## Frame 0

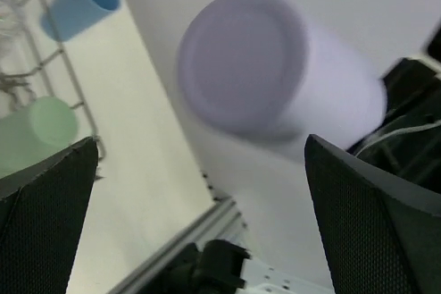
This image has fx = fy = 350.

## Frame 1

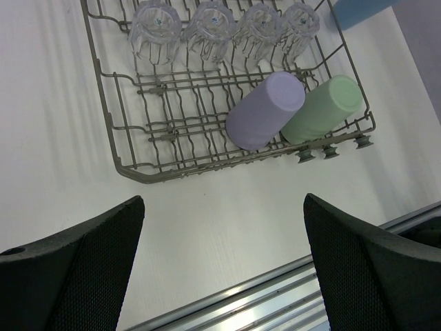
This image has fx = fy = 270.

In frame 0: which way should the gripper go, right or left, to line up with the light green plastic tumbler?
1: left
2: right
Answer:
1
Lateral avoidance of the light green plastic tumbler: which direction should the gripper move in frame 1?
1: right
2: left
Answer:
2
